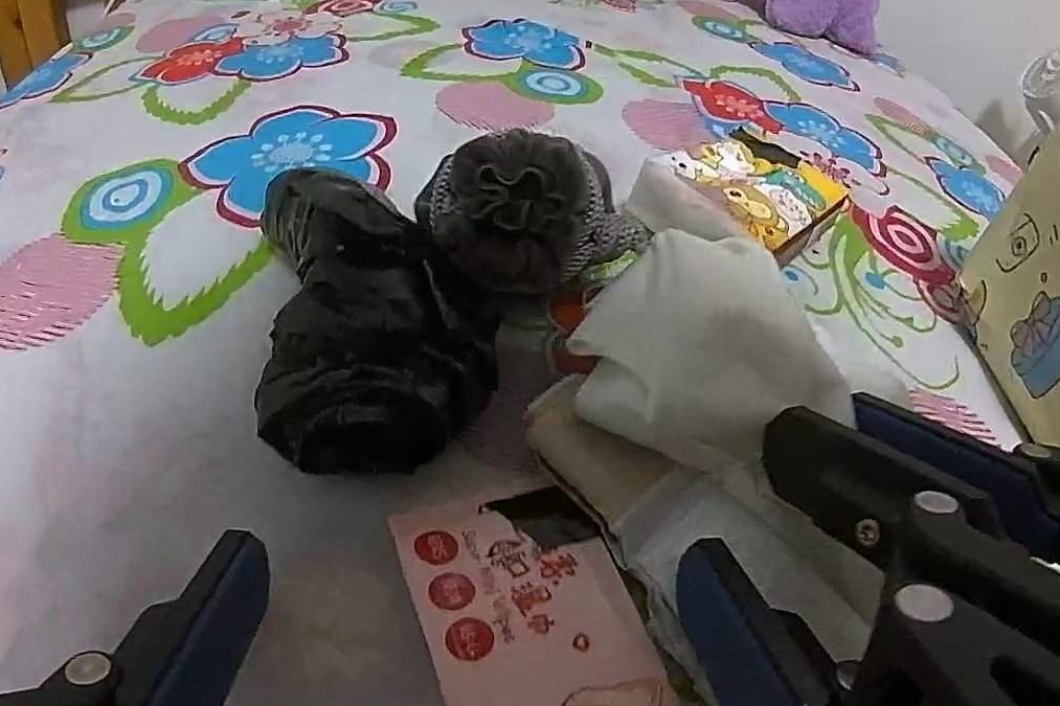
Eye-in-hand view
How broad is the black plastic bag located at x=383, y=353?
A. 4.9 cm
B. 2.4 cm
A. 4.9 cm
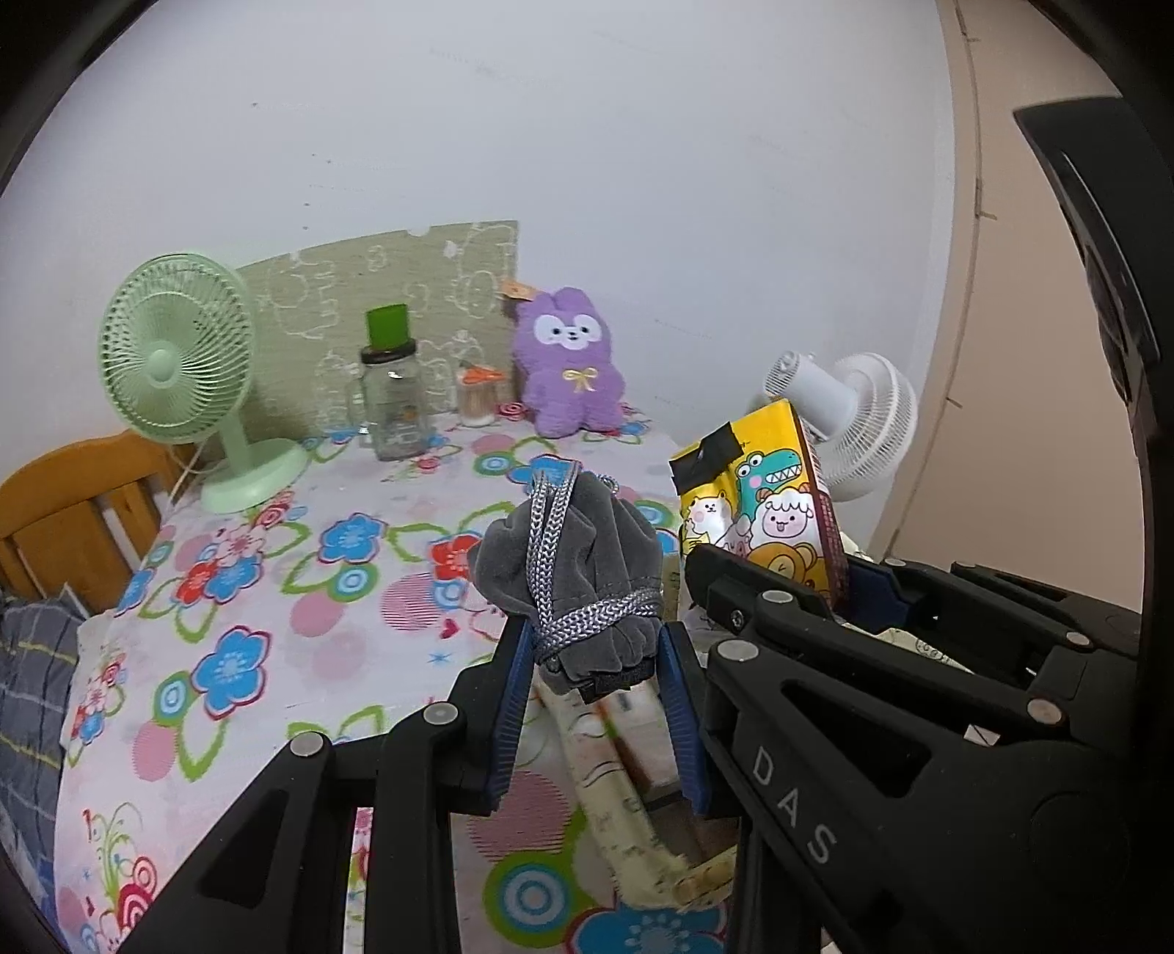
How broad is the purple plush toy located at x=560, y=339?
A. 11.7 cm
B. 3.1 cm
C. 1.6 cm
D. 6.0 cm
A. 11.7 cm
